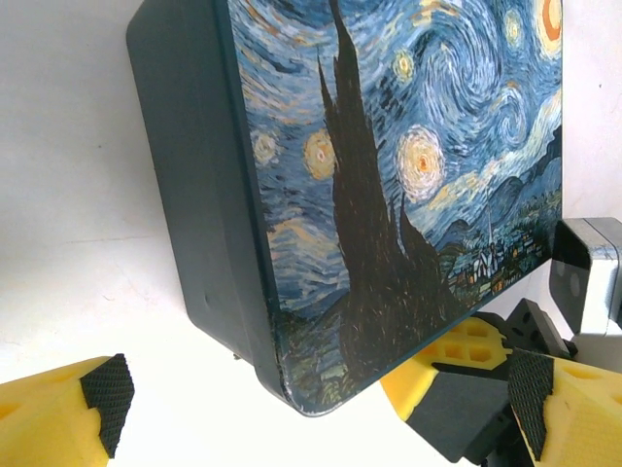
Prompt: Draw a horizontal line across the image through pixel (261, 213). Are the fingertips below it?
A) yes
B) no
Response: A) yes

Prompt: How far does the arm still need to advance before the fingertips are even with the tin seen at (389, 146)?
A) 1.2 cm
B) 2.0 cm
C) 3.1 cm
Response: C) 3.1 cm

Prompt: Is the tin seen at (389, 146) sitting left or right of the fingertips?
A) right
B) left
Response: A) right

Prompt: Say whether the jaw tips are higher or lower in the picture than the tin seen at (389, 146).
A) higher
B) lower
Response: B) lower

